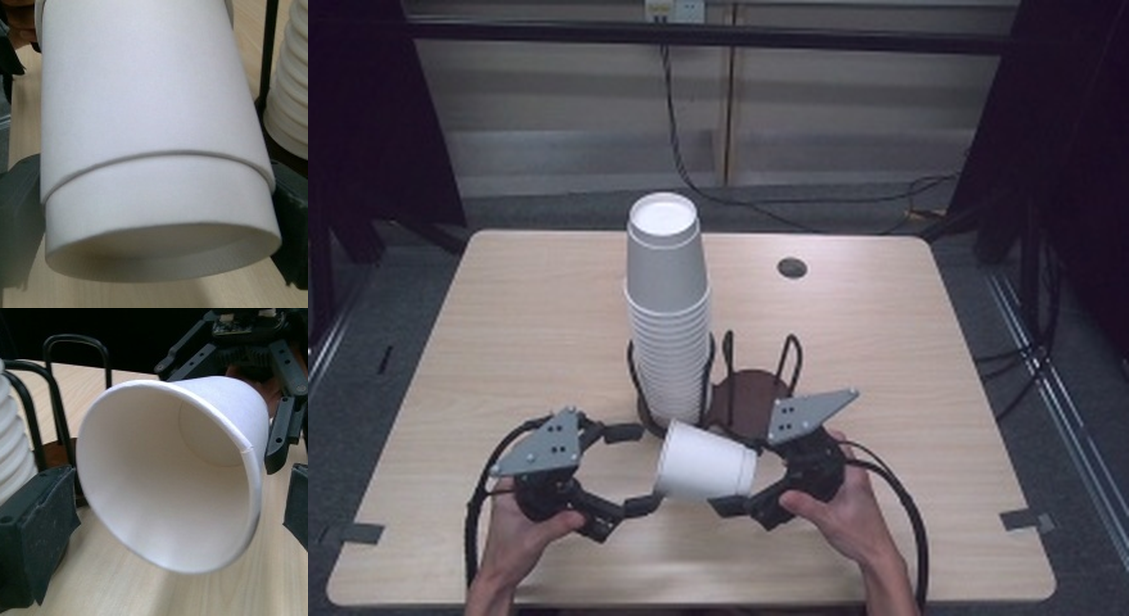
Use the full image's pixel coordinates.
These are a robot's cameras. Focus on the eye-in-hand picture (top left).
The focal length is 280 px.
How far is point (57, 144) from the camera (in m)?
0.063
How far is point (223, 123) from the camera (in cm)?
6.1
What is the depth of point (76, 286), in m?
0.171
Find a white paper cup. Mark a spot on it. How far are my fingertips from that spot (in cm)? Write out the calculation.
Where the fingertips would meet: pixel (142, 169), depth: about 11.2 cm
White paper cup: pixel (150, 128), depth: about 5.6 cm
Forward = object depth - fingertip depth = 5.6 - 11.2 = -5.6 cm
Right of the fingertips: about -0.3 cm
Down from the fingertips: about -1.1 cm
Straight-line distance = sqrt(forward^2 + right^2 + down^2) = sqrt((-5.6)^2 + (-0.3)^2 + (-1.1)^2) = 5.7 cm
